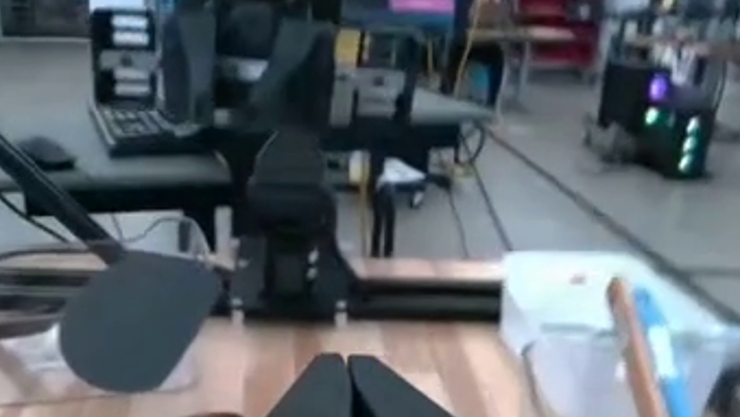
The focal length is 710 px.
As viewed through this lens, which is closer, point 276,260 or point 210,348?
point 210,348

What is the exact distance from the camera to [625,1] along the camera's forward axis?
5.356 m

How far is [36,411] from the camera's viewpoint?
1.765 ft

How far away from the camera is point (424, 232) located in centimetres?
361.5

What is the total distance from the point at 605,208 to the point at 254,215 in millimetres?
3888

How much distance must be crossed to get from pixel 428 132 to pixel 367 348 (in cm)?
57.2

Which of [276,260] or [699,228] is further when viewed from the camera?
[699,228]

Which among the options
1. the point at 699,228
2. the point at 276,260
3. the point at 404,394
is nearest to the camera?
the point at 404,394

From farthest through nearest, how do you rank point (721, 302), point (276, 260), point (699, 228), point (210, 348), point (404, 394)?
point (699, 228) > point (721, 302) > point (276, 260) > point (210, 348) > point (404, 394)

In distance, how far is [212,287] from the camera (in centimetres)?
53.5

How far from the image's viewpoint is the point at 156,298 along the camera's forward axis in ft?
1.708

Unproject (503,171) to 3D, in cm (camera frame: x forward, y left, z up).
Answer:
(495.7, -87.7, 23.9)

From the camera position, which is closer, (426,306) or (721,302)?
(426,306)

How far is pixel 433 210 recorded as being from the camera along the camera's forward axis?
4.004 m

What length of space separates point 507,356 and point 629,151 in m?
4.939

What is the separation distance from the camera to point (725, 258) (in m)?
3.654

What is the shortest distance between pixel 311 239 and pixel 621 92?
5.027 m

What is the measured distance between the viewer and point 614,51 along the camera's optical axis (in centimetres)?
539.5

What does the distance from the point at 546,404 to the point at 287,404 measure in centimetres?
57.8

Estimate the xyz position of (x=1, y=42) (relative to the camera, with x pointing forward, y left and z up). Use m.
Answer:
(4.193, 2.262, 1.026)

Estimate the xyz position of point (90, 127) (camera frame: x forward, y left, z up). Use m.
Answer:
(1.238, 0.501, 0.146)

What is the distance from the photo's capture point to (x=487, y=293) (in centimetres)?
81.2

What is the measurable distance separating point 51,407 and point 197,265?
173 millimetres
